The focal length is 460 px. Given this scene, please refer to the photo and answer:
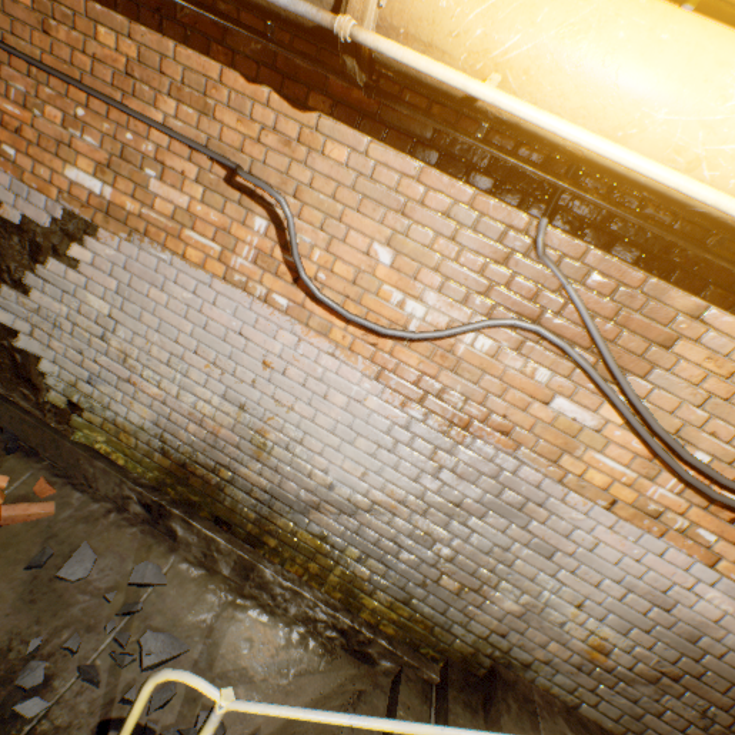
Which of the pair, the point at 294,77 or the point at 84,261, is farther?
the point at 84,261

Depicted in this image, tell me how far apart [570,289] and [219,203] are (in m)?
2.08

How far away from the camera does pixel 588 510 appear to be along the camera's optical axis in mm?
2769

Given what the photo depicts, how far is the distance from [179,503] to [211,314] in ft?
4.75

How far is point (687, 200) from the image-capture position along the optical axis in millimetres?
1600

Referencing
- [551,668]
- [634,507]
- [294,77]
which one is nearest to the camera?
[294,77]

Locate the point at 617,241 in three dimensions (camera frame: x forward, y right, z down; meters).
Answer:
(2.32, 1.20, -0.60)

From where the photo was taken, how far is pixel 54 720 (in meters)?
2.23

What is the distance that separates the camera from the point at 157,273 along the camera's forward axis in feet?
9.83

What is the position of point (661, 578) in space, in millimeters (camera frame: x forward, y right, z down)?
(2769, 1710, 1244)

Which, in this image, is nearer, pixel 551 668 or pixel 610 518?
pixel 610 518

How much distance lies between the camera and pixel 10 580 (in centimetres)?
268

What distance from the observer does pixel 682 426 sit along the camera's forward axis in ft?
8.39

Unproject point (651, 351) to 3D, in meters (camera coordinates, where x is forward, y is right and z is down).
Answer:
(2.48, 1.46, -0.08)

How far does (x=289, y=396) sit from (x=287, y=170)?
1371 millimetres

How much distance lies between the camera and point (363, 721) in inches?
64.3

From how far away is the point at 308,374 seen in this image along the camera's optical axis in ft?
9.62

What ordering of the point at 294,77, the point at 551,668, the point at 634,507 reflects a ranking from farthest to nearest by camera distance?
the point at 551,668, the point at 634,507, the point at 294,77

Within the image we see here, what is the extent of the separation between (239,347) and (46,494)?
5.91 feet

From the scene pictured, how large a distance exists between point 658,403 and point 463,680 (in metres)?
2.13

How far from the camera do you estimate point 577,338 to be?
2.55 meters

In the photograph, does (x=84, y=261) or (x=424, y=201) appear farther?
(x=84, y=261)

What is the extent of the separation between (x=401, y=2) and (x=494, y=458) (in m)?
2.26
